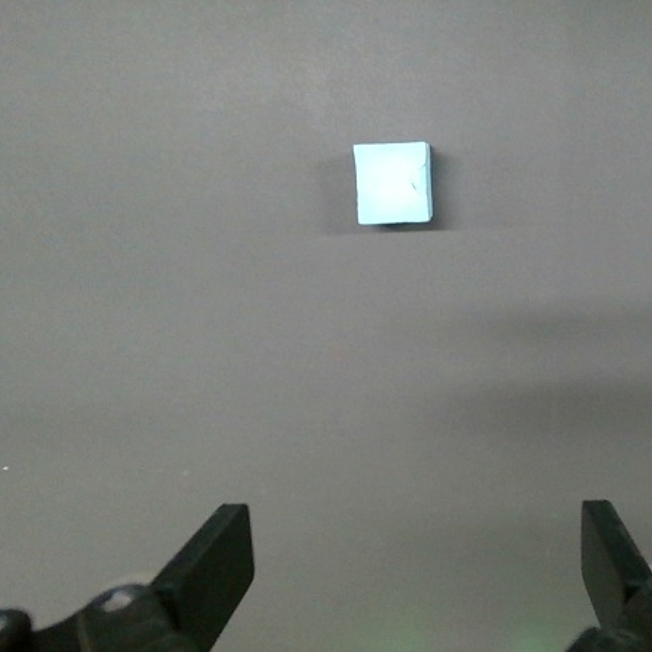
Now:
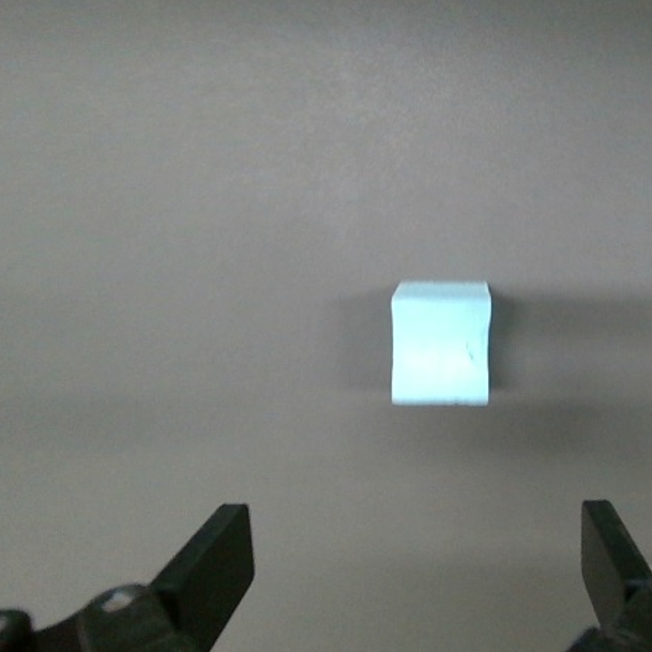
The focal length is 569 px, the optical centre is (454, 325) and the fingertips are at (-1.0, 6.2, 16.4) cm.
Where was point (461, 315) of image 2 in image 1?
[405, 157]
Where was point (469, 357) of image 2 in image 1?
[413, 187]
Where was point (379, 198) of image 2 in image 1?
[342, 81]
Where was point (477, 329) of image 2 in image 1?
[417, 166]
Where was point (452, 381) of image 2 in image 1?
[401, 206]
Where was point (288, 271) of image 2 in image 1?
[275, 142]
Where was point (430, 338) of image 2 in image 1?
[383, 175]
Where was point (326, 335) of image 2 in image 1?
[307, 192]
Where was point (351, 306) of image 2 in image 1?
[324, 168]
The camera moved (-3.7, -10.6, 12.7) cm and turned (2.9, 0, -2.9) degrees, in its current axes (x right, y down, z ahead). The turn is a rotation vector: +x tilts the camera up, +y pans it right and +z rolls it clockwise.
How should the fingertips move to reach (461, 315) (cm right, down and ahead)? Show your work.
Match in image 1: (405, 157)
Lens distortion: small
Without the rotation = (405, 157) rotated by (-2.9, 0, 2.9) degrees = (413, 186)
Shift in y = 186 - 315 = -129 px
Pixels from centre = 186 - 325 = -139 px
Depth = (focal length · move down - pixels from centre · move ahead) / shift = (569 · (-10.6) - (-139) · 12.7) / (-129) = (-6031.4 - (-1765.3)) / (-129) = -4266.1 / (-129) = 33.1 cm
Right of the camera = (x - centre x) · depth / focal length = (461 - 454) · 33.1 / 569 = 0.4 cm
Down from the camera = (y - centre y) · depth / focal length = (315 - 325) · 33.1 / 569 = -0.6 cm
Offset = (right, down, depth) - fingertips = (0.4, -0.6, 33.1) - (-1.0, 6.2, 16.4) = (1.4, -6.8, 16.7) cm
Between the fingers? no
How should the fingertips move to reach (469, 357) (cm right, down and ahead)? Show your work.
Match in image 1: (413, 187)
Lens distortion: small
Without the rotation = (413, 187) rotated by (-2.9, 0, 2.9) degrees = (420, 215)
Shift in y = 215 - 357 = -142 px
Pixels from centre = 215 - 325 = -110 px
Depth = (focal length · move down - pixels from centre · move ahead) / shift = (569 · (-10.6) - (-110) · 12.7) / (-142) = (-6031.4 - (-1397)) / (-142) = -4634.4 / (-142) = 32.6 cm
Right of the camera = (x - centre x) · depth / focal length = (469 - 454) · 32.6 / 569 = 0.9 cm
Down from the camera = (y - centre y) · depth / focal length = (357 - 325) · 32.6 / 569 = 1.8 cm
Offset = (right, down, depth) - fingertips = (0.9, 1.8, 32.6) - (-1.0, 6.2, 16.4) = (1.9, -4.4, 16.2) cm
Between the fingers? no
